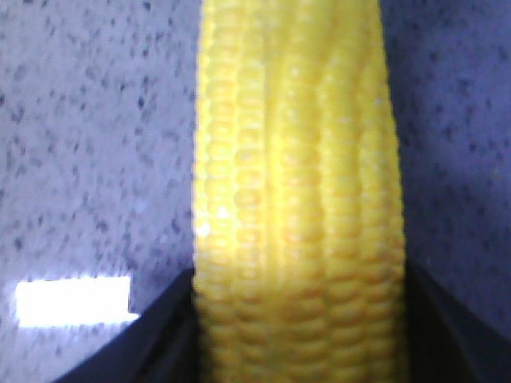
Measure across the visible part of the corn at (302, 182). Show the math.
Real size ≈ 4.3 cm
Edge pixels: (193, 185), (400, 180)
Size in pixels = √((400 - 193)² + (185 - 180)²) = 207 px
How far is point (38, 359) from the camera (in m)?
0.140
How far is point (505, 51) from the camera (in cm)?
14.1
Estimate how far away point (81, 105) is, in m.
0.140
